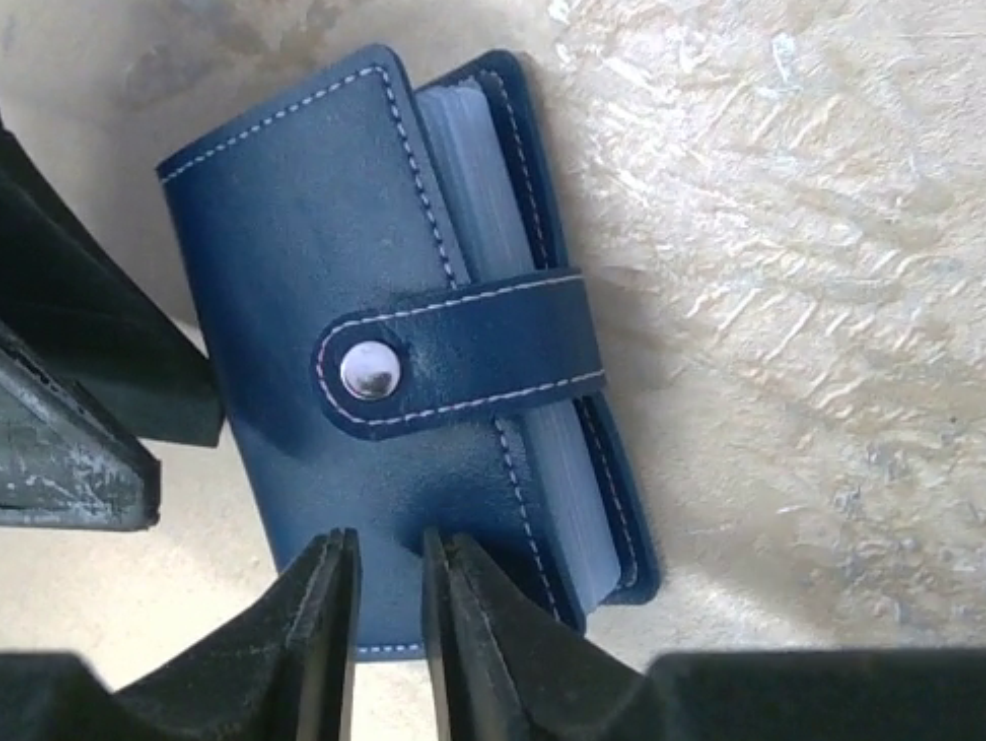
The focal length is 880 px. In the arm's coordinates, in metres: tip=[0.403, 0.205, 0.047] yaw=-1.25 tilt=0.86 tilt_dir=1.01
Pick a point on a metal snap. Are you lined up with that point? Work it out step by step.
Metal snap: pixel (368, 364)
Spot straight below the gripper: (422, 556)
Gap right in the image ≈ -0.006 m
Gap up in the image ≈ 0.035 m
Image right, in the arm's axes = (cos(yaw), sin(yaw)) = (cos(-1.25), sin(-1.25)) = (0.315, -0.949)
Image up, in the arm's axes = (-sin(yaw), cos(yaw)) = (0.949, 0.315)
Move = gap right · image right + gap up · image up = -0.006 · (0.315, -0.949) + 0.035 · (0.949, 0.315) = (0.031, 0.017) m
New position = tip + move = (0.403, 0.205) + (0.031, 0.017) = (0.434, 0.222) m
Distance to move = √(0.031² + 0.017²) = 0.035 m
Lined up (within 0.02 m)? 0.035 ≥ 0.02, so no
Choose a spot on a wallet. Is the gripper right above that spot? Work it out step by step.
Wallet: pixel (362, 204)
Spot straight below the gripper: (422, 556)
Gap right in the image ≈ -0.011 m
Gap up in the image ≈ 0.062 m
Image right, in the arm's axes = (cos(yaw), sin(yaw)) = (cos(-1.25), sin(-1.25)) = (0.315, -0.949)
Image up, in the arm's axes = (-sin(yaw), cos(yaw)) = (0.949, 0.315)
Move = gap right · image right + gap up · image up = -0.011 · (0.315, -0.949) + 0.062 · (0.949, 0.315) = (0.055, 0.030) m
New position = tip + move = (0.403, 0.205) + (0.055, 0.030) = (0.458, 0.235) m
Distance to move = √(0.055² + 0.030²) = 0.063 m
Lined up (within 0.02 m)? 0.063 ≥ 0.02, so no
